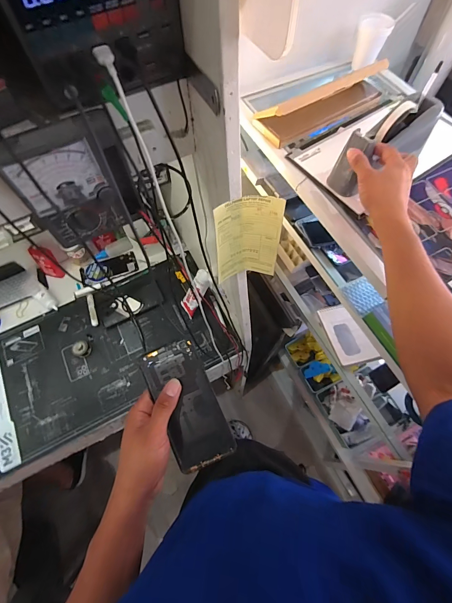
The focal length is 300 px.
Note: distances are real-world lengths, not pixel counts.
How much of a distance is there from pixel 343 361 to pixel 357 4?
0.913 metres

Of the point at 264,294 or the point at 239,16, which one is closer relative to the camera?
the point at 239,16

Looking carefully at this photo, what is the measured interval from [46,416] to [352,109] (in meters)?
0.969

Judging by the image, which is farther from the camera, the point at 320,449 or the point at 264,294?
the point at 320,449

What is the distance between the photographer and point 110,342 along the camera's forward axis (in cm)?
74.4

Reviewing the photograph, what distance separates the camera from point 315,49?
0.776 metres

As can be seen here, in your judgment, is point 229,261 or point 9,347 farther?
point 9,347

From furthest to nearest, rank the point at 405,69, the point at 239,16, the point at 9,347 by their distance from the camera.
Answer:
the point at 405,69 → the point at 9,347 → the point at 239,16

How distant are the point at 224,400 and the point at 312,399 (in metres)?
0.439

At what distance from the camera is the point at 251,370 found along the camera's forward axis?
1.183m

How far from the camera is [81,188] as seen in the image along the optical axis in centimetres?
35.3

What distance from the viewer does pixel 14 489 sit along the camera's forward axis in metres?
0.862

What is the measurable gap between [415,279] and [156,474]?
1.295 ft

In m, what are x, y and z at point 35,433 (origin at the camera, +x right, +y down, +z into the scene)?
(-0.425, 0.295, 0.665)

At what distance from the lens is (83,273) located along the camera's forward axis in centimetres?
81.7

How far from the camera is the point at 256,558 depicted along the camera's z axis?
11.80 inches

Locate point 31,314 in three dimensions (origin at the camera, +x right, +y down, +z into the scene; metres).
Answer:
(-0.509, 0.034, 0.780)

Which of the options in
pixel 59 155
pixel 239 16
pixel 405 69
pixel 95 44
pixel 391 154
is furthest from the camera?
pixel 405 69

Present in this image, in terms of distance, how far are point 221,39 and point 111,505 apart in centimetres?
46.7

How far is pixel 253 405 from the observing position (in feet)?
4.501

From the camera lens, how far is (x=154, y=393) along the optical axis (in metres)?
0.374

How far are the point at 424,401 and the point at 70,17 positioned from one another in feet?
1.696

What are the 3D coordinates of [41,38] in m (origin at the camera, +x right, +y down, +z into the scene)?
(-0.154, -0.219, 0.250)
